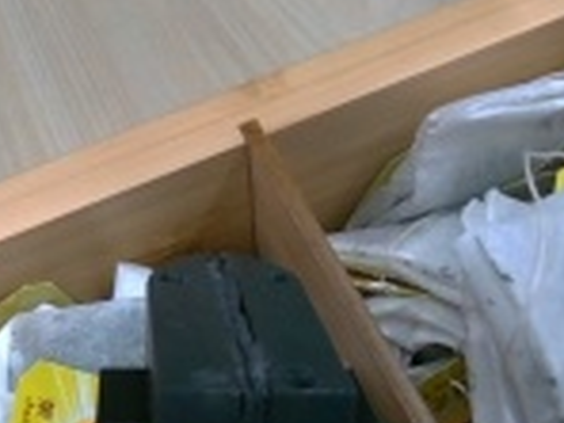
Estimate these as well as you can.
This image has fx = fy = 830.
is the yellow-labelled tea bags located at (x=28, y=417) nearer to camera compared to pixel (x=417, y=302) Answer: Yes
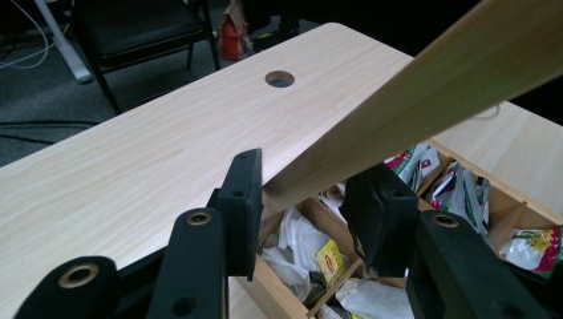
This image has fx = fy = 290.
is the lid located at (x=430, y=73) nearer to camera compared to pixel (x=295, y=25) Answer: Yes
